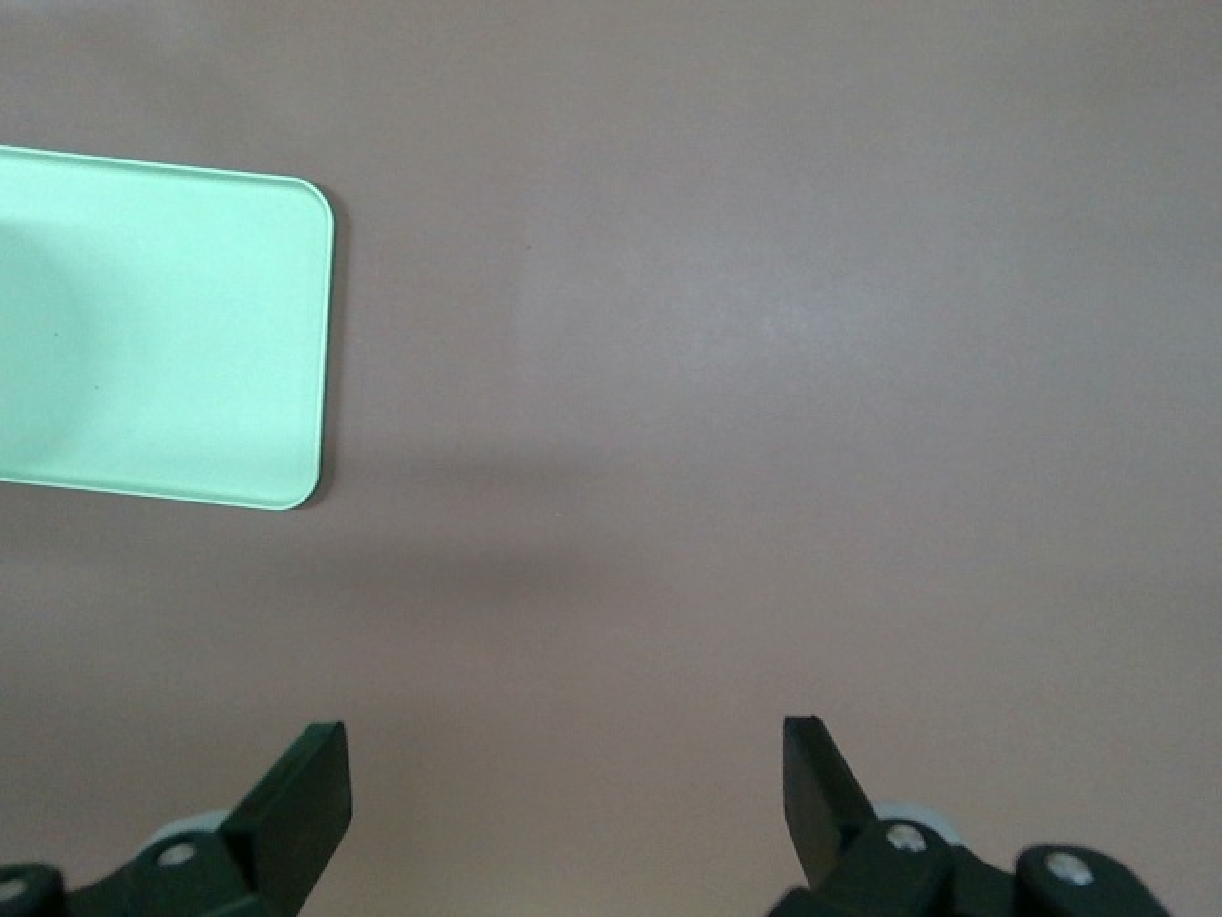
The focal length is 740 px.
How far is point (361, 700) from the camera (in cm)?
63.3
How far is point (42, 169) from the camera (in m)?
0.58
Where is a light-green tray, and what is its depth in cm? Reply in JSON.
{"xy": [167, 287], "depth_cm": 59.2}
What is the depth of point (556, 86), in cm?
57.1
